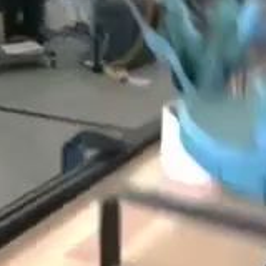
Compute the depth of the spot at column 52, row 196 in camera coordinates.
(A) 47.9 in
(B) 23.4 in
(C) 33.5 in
B

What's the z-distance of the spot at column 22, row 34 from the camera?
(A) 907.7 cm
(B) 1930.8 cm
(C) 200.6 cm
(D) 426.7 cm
D

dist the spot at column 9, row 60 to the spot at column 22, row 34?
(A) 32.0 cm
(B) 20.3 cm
A

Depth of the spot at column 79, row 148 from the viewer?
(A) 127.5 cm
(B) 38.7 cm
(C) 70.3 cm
C

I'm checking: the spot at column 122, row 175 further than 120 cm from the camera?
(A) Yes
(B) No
B

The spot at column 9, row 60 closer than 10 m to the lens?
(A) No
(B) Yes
B

